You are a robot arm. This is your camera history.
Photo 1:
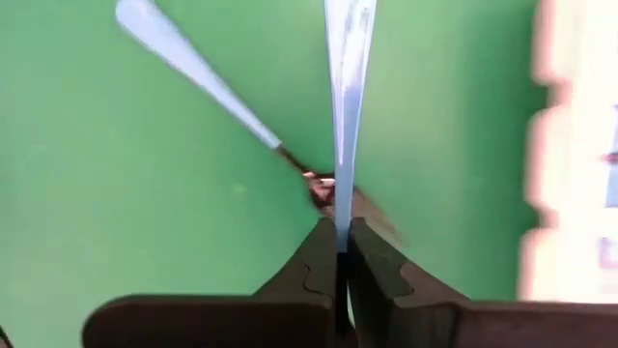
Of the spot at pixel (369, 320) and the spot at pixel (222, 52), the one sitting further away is the spot at pixel (222, 52).
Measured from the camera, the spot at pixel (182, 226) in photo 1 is six inches away.
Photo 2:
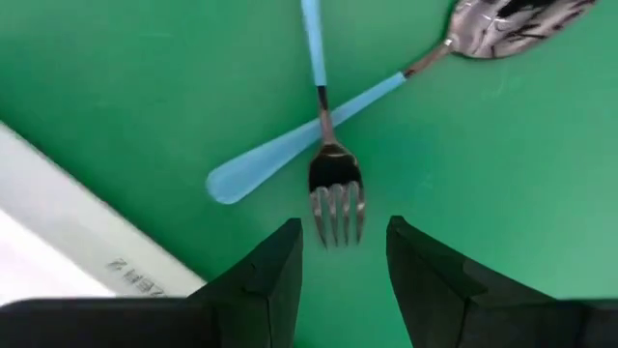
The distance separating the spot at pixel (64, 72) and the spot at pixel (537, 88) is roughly eight inches.
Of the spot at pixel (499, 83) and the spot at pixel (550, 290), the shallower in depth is the spot at pixel (499, 83).
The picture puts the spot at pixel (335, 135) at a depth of five inches.
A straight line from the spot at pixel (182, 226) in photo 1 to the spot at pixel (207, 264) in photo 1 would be one inch long.
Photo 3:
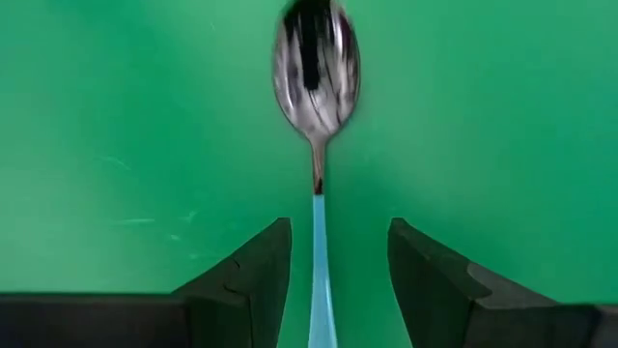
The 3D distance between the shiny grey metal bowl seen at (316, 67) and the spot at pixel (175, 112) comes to three inches.
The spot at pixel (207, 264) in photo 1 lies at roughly six inches from the camera.
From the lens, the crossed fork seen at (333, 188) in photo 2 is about five inches away.
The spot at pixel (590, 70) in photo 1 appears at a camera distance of five inches.
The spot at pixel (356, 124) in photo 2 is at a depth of five inches.
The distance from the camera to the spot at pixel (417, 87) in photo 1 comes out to six inches.
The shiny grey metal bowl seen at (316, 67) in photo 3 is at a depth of five inches.
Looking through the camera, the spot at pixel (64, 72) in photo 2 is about five inches away.
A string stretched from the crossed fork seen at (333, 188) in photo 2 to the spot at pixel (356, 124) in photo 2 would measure one inch.
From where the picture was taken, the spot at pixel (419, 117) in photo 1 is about six inches away.
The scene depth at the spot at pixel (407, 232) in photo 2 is four inches.
